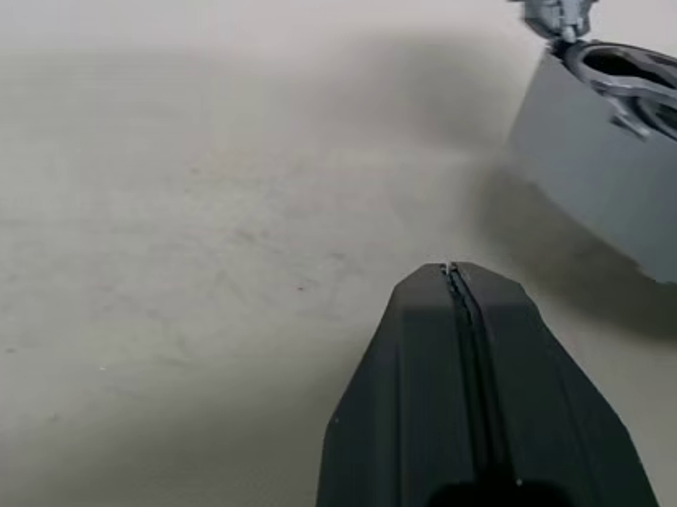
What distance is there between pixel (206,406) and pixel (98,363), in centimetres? 2.4 cm
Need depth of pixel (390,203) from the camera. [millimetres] 179 mm
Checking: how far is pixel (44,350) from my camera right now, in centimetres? 13.3 cm
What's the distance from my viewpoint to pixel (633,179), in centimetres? 13.0 cm
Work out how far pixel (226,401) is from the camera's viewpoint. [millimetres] 127 mm
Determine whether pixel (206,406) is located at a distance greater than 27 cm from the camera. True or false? False
